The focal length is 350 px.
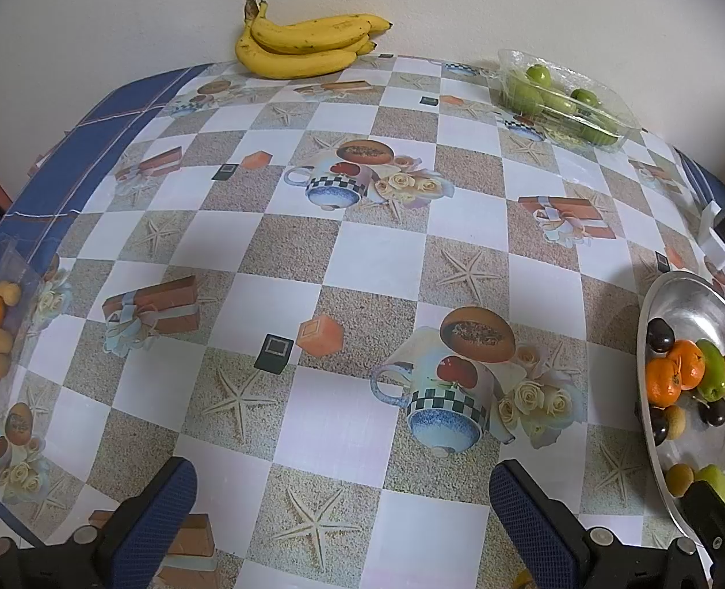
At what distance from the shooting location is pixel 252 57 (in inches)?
15.68

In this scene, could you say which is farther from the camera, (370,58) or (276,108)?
(370,58)

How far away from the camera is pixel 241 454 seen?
0.19 m

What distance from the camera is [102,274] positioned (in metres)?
0.26

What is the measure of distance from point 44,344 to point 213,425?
0.679 ft

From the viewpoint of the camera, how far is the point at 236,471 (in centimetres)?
18.0

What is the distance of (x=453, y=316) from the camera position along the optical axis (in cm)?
23.3

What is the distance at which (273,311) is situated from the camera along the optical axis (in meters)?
0.23

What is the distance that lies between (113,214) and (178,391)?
0.750 ft

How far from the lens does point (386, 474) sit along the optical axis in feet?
0.59

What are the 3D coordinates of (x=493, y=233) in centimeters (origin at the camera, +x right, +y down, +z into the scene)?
(10.5, -5.2, 27.1)

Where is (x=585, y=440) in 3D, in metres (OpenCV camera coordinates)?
(0.151, 0.089, 0.187)

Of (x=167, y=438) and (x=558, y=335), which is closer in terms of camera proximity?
(x=167, y=438)

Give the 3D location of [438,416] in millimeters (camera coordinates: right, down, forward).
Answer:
(46, 71, 197)

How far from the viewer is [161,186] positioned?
0.31 meters

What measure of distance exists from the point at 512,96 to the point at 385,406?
390 millimetres

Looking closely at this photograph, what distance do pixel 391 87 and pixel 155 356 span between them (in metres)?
0.40

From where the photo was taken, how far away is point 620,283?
0.820 feet

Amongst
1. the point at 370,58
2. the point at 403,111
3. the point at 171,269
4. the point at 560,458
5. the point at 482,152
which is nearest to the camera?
the point at 560,458

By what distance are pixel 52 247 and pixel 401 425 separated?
0.41m

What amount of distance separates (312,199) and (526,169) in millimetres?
211

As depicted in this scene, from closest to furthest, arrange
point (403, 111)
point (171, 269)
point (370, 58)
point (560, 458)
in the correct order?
point (560, 458) < point (171, 269) < point (403, 111) < point (370, 58)

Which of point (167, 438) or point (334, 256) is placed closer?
point (167, 438)
